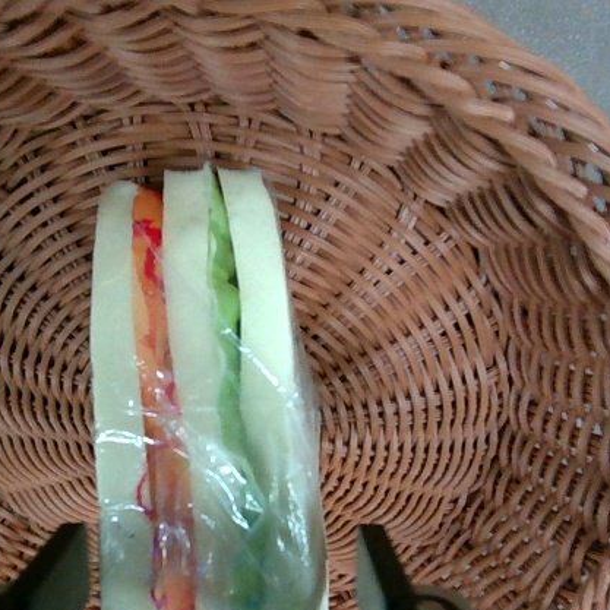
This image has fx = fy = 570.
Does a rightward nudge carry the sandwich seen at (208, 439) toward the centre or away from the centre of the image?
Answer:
toward the centre
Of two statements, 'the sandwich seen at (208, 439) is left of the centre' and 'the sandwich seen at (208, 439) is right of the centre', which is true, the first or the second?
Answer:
the first
